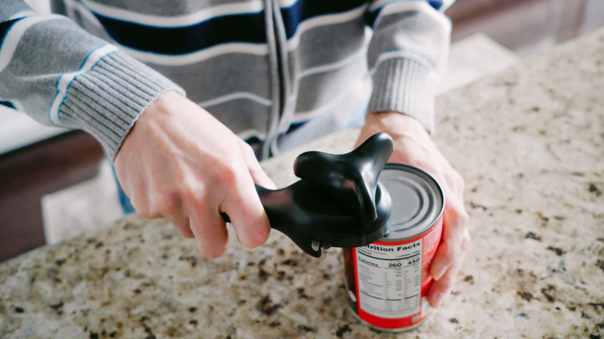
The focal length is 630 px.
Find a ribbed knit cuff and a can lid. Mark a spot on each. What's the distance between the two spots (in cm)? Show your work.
Ribbed knit cuff: at (111, 97), depth ≈ 54.2 cm
Can lid: at (410, 201), depth ≈ 49.0 cm
Difference across the image ≈ 26.3 cm
Depth difference = 54.2 - 49.0 = 5.2 cm
Total distance = √(difference across the image² + depth difference²) = √(26.3² + 5.2²) = 26.8 cm
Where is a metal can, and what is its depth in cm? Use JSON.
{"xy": [398, 255], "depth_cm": 47.5}
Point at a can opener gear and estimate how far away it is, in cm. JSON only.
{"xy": [333, 198], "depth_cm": 46.3}
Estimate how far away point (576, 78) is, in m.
0.77
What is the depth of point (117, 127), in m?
0.54
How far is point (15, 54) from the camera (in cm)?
57.8
